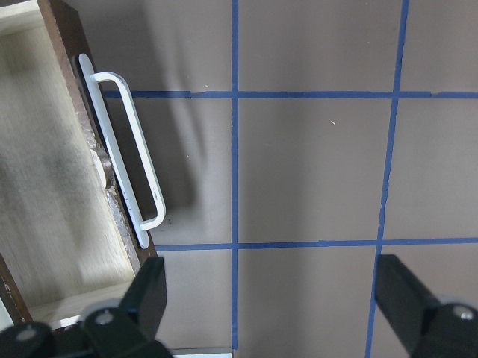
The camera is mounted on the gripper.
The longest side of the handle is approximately 16.3 centimeters.
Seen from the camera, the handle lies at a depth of 33.6 centimeters.
